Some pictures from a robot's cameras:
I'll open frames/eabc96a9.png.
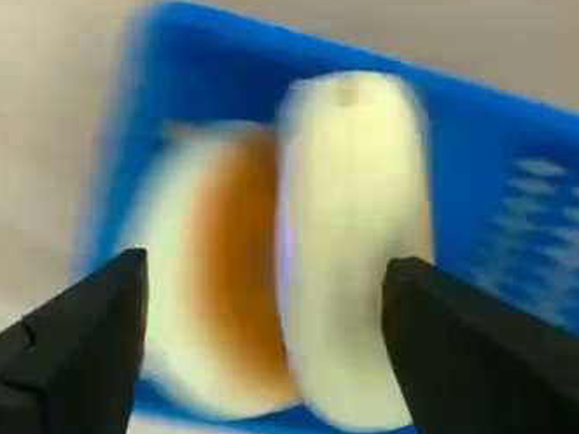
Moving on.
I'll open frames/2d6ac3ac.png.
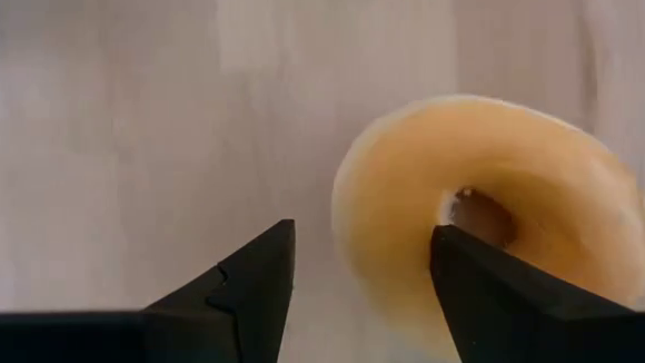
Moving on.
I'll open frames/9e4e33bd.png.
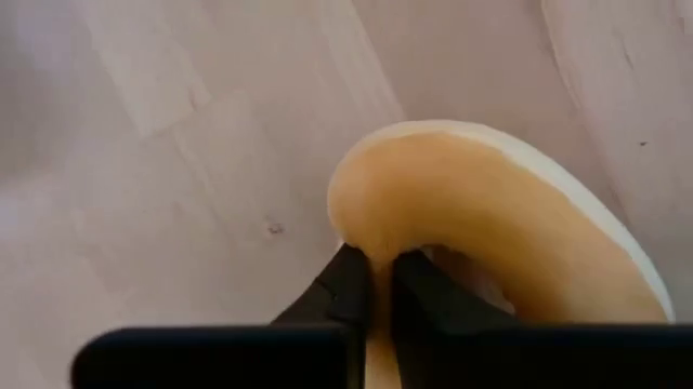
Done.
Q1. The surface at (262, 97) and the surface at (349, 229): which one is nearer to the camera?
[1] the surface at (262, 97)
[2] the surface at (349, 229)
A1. [2]

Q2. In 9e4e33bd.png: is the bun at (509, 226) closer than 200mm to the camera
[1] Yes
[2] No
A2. [1]

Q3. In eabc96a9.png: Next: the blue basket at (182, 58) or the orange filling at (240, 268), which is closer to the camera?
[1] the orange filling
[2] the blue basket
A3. [1]

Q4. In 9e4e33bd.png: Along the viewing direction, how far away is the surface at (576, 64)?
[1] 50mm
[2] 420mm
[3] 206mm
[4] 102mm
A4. [4]

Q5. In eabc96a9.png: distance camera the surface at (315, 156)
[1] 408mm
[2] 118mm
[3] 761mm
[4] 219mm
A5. [2]

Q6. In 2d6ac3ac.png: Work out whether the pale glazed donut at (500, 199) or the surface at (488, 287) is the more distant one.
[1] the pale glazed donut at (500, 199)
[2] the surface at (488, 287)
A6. [1]

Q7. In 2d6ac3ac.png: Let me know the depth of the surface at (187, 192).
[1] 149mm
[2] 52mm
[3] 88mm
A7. [1]

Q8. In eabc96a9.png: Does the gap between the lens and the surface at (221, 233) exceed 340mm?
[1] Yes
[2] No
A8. [2]

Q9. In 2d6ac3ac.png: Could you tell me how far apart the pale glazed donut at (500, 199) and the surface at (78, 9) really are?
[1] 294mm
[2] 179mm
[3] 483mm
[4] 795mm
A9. [2]

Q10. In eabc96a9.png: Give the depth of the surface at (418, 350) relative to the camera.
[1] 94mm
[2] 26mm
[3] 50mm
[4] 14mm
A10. [1]

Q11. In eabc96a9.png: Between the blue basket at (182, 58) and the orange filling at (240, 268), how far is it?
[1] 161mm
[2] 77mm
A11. [2]

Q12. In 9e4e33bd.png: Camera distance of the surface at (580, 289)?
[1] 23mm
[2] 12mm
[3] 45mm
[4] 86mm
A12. [4]

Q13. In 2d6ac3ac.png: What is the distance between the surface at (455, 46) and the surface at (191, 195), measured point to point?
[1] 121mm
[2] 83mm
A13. [1]

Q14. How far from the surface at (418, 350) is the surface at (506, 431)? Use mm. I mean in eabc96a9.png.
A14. 21mm

